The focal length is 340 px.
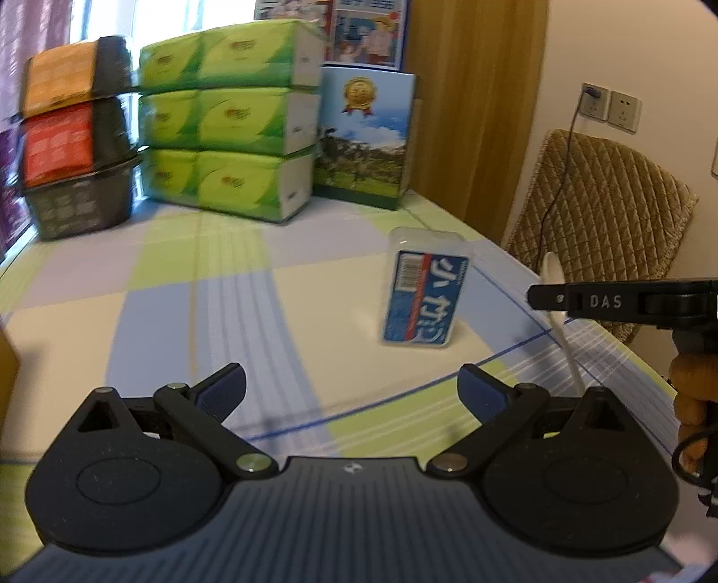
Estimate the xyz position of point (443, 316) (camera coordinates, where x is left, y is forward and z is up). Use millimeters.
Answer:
(-64, 234, -22)

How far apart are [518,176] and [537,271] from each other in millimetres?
295

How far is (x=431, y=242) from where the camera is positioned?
0.211 m

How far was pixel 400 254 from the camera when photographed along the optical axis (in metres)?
0.211

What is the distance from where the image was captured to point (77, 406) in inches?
6.18

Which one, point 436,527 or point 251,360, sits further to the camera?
point 251,360

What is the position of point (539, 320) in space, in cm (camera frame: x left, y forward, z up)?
(-18.6, 29.8, -3.5)

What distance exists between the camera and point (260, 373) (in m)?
0.215

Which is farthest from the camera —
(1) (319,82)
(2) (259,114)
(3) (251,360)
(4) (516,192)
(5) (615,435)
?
(4) (516,192)

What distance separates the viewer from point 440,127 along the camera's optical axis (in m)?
0.648

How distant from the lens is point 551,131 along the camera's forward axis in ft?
2.229

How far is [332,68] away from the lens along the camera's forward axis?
1.295 feet

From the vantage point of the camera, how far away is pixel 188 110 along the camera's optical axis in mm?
354

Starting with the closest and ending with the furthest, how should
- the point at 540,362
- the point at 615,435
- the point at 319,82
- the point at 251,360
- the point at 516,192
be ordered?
the point at 615,435, the point at 251,360, the point at 540,362, the point at 319,82, the point at 516,192

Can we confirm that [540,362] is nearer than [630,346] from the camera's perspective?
Yes

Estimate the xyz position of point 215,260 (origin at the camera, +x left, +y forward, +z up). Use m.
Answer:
(0.143, 0.325, 0.026)

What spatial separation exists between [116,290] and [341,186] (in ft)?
1.120

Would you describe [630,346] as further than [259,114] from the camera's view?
Yes

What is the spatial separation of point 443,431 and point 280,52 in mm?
385

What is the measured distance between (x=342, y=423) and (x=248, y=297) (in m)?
0.144

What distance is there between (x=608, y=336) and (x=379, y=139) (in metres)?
0.385

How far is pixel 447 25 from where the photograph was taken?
1.679 feet

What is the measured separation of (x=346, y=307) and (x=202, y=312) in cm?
12.2
